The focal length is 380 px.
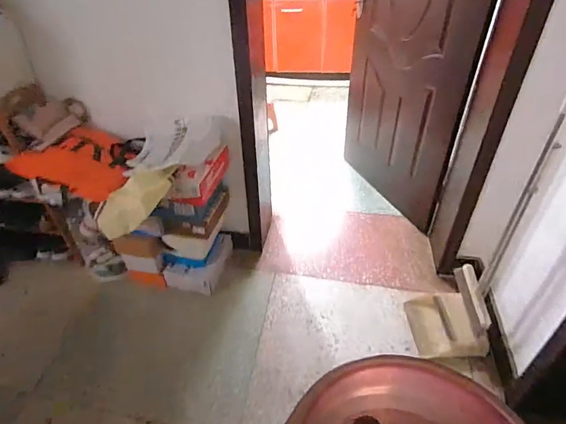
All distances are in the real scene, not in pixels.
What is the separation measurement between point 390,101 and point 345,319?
1.154 m

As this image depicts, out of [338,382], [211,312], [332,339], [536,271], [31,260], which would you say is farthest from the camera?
[31,260]

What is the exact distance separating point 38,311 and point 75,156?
864 millimetres

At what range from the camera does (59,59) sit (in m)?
1.564

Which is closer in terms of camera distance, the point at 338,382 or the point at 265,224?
the point at 338,382

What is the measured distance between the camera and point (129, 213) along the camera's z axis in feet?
4.583

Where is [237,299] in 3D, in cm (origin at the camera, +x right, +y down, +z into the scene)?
(-21.8, 41.8, 180.5)

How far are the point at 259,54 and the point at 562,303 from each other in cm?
129.1

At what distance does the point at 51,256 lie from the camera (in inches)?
72.67

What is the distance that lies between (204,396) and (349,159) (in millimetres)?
1741

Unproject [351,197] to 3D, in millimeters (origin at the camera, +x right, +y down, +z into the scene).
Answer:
(414, -89, 2342)

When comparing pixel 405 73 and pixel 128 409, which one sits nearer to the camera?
pixel 128 409

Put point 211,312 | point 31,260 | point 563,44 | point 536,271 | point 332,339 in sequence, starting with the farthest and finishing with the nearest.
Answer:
point 31,260 > point 211,312 > point 332,339 > point 536,271 > point 563,44

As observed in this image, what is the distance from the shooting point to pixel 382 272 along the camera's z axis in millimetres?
1851

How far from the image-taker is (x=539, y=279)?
1.256 meters

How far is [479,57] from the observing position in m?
1.507

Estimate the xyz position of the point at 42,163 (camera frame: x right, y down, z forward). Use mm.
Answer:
(-976, -195, 1496)

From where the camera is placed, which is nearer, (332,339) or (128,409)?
(128,409)

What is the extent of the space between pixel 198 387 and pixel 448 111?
1534 millimetres

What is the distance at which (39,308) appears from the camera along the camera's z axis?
5.960 feet

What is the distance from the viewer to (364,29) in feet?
6.605

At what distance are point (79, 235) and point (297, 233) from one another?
42.65 inches

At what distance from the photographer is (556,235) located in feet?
3.872
